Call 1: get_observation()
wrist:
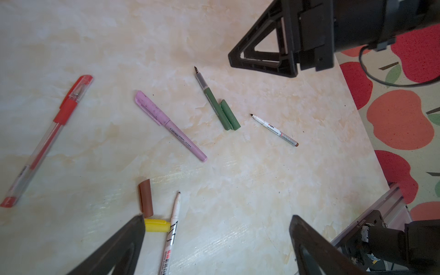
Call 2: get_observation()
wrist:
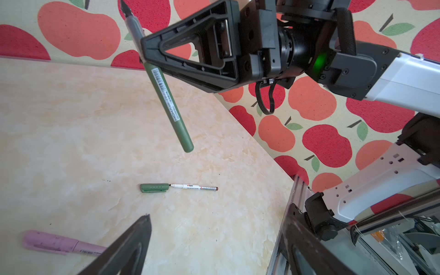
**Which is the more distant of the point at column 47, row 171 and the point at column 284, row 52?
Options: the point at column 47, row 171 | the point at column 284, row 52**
the point at column 47, row 171

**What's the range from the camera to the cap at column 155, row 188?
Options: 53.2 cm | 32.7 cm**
32.7 cm

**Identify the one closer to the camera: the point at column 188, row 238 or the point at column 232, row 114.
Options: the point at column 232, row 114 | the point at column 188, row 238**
the point at column 188, row 238

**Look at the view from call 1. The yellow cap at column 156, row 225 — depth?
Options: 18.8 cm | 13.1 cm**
18.8 cm

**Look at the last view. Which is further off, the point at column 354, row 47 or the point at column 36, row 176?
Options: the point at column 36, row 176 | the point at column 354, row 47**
the point at column 36, row 176

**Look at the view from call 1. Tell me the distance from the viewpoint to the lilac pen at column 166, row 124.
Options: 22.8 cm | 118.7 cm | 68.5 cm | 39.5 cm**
22.8 cm

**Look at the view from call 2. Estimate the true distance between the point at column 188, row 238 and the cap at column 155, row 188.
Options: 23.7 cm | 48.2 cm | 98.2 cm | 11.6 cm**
11.6 cm

